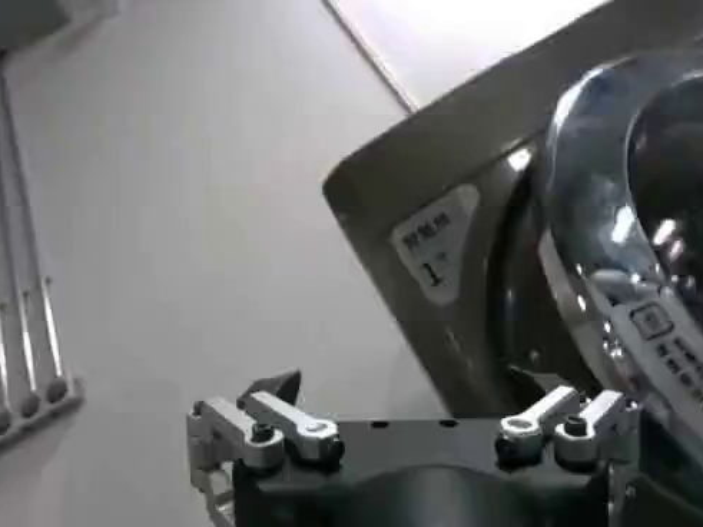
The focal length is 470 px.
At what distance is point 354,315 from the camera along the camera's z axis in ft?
4.184

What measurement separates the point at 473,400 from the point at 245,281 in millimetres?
1016

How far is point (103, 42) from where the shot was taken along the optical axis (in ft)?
6.999

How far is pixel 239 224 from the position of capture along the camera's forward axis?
1.514 meters

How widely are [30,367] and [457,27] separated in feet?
5.730

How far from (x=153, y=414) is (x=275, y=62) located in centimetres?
127.8

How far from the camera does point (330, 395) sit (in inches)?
47.43

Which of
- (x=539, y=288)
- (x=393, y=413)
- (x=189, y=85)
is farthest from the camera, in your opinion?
(x=189, y=85)

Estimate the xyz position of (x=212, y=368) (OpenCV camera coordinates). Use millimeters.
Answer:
(-381, 290, 1329)

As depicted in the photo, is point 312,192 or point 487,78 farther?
point 312,192

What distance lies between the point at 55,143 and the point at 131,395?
1152mm

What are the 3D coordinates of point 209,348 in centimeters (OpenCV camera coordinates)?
(-39.7, 24.0, 135.7)

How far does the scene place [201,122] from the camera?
1753mm

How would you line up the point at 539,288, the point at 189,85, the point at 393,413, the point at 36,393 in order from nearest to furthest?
the point at 539,288 < the point at 393,413 < the point at 36,393 < the point at 189,85

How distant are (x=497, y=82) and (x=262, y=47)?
1435 millimetres

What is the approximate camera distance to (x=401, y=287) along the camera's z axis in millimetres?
574

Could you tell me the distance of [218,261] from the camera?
1.476 metres

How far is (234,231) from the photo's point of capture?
59.30 inches

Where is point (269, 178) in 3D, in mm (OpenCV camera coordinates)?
(-263, -277, 1556)

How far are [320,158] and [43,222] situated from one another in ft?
3.428

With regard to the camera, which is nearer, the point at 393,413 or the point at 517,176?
the point at 517,176

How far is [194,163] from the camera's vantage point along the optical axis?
5.504 feet

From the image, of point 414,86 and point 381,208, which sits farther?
point 414,86
